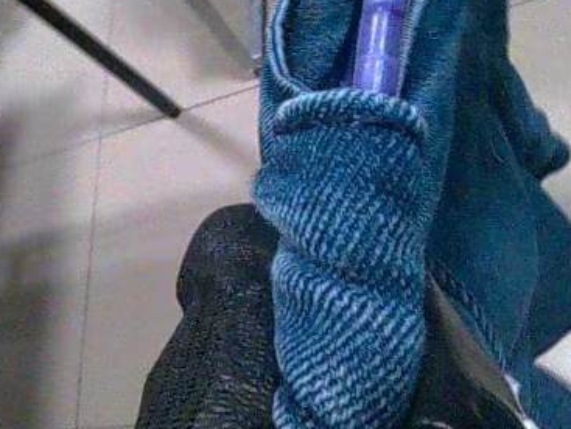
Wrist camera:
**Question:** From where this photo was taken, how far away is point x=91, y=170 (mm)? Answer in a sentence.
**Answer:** From the lens, point x=91, y=170 is about 1181 millimeters away.

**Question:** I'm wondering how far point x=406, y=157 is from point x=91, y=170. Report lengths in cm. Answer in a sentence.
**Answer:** The Euclidean distance from point x=91, y=170 to point x=406, y=157 measures 118.5 centimeters.

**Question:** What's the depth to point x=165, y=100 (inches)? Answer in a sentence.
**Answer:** The z-distance from the camera to point x=165, y=100 is 43.4 inches.

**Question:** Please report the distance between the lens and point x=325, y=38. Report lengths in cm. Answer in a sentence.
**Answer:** From the lens, point x=325, y=38 is about 8.5 centimeters away.

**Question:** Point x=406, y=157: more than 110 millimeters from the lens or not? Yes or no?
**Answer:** no

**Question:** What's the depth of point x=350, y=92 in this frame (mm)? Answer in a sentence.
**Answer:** The z-distance from the camera to point x=350, y=92 is 63 millimeters.

